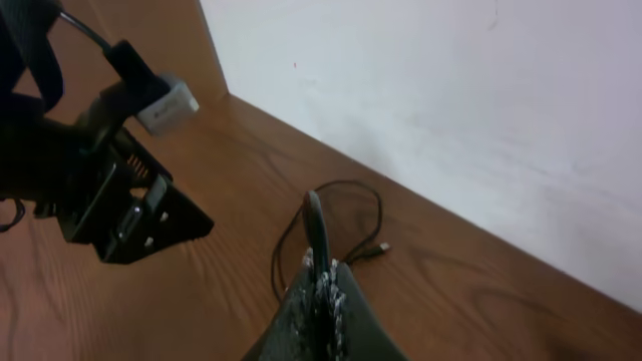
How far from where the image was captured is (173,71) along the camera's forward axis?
849 millimetres

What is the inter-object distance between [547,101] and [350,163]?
0.37m

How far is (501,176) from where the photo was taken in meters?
0.43

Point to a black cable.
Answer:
(379, 214)

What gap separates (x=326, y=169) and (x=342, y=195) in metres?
0.08

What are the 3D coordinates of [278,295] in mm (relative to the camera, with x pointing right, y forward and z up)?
(-57, 463, -166)

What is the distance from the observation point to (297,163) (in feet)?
2.24

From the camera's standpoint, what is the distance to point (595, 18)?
0.28 metres

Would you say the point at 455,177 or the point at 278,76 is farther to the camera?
the point at 278,76

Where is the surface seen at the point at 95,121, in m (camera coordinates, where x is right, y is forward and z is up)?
(-0.162, 0.235, 0.042)

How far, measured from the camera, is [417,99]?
0.46 metres

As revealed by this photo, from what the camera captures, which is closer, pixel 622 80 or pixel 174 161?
pixel 622 80

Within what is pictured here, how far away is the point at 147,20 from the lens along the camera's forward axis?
0.76 m

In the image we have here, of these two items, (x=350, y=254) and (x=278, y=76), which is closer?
(x=350, y=254)

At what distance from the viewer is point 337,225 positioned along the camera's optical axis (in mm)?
546

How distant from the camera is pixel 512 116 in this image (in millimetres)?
376

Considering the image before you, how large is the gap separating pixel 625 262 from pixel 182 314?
559 millimetres

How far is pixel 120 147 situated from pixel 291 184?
0.41 meters
